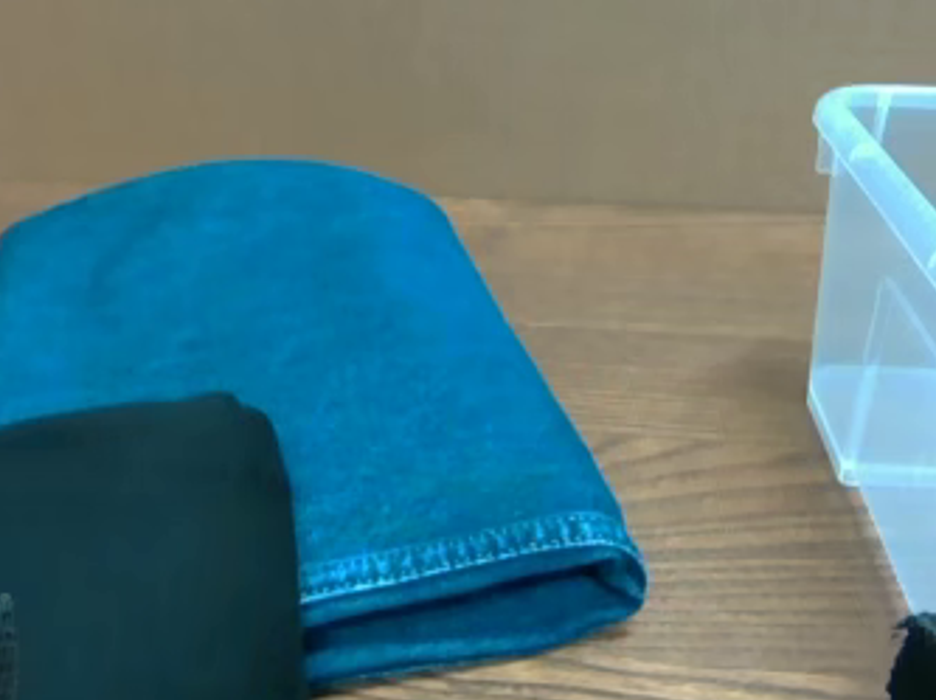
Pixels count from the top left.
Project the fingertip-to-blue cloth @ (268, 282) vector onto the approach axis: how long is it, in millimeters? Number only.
300
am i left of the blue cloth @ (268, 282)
no
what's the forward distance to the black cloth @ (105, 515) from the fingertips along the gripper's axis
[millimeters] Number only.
124
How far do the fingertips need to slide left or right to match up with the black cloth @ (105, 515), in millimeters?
91 to the left
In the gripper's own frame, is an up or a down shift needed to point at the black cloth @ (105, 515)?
down
